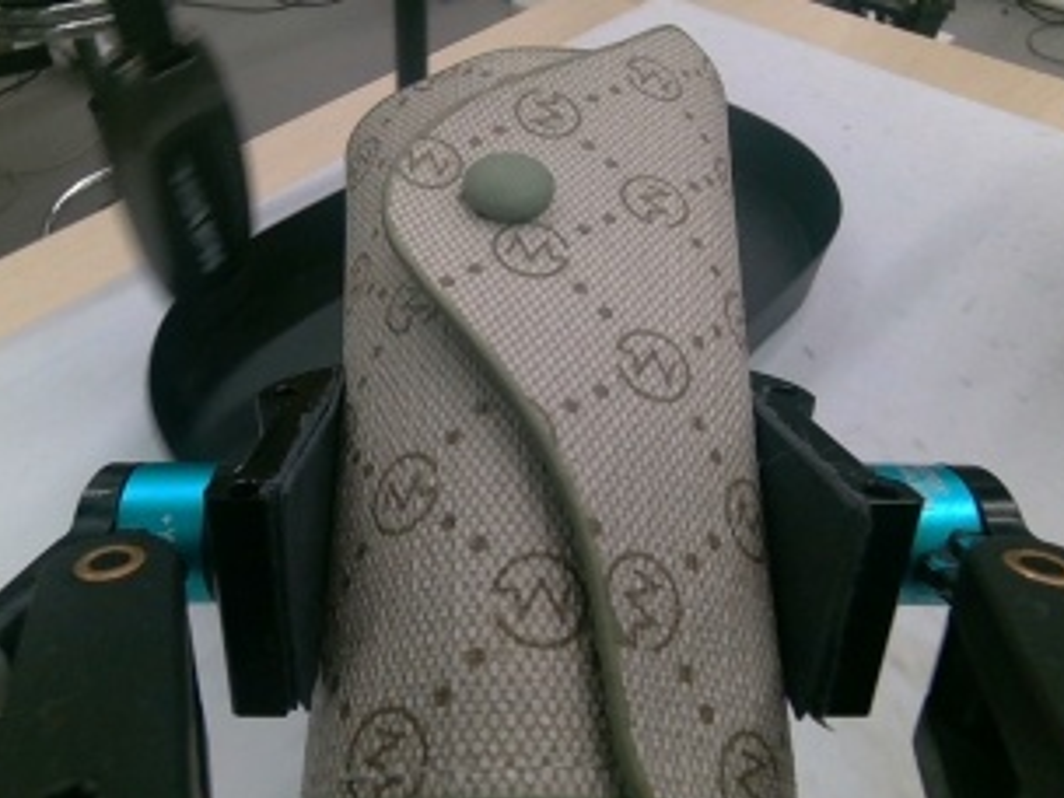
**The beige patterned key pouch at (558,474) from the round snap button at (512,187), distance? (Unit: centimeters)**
Somewhere around 3.6 centimeters.

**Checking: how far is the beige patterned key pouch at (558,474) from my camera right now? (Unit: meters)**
0.079 meters, roughly.

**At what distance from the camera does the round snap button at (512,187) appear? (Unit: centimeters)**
It's about 9.2 centimeters away.

